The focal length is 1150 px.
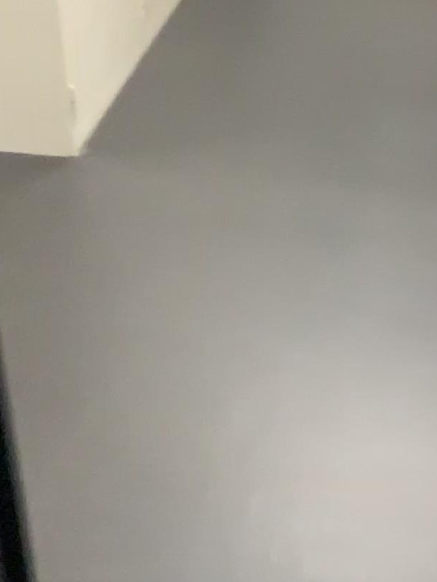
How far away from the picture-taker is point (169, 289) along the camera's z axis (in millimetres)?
2834

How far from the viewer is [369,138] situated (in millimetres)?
3637

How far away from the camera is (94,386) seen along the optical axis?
98.1 inches

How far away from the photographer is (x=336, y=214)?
318 cm

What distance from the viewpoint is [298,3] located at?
4848 mm

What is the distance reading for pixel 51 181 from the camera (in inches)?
134

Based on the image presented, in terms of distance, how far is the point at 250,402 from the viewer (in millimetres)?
2424

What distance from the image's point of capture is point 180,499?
7.06 feet

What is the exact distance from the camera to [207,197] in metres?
3.27
